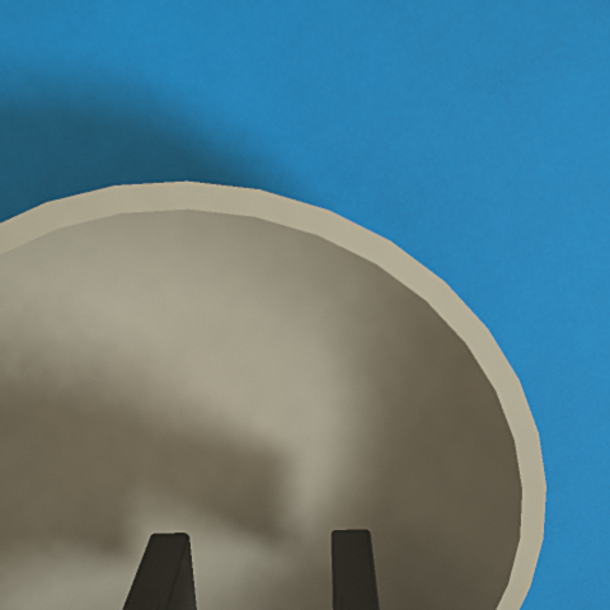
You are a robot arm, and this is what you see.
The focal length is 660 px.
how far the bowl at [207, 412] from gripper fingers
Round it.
3 centimeters
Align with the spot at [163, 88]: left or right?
Left
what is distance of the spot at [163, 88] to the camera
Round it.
9 centimeters
